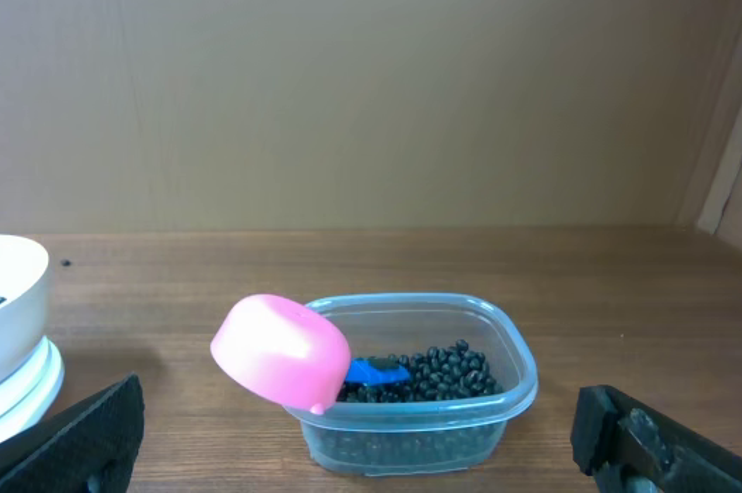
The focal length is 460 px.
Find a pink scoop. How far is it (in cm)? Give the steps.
Location: (281, 352)
Edge pixels: (224, 322), (342, 381)
Apparent size = √((342 − 224)² + (381 − 322)²) = 132 px
Physical size ≈ 6.7 cm
Depth = focal length × physical size / apparent size = 460 × 6.7 / 132 = 23.3 cm
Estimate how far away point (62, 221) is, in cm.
61.6
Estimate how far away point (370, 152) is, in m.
0.600
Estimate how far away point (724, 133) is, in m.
0.615
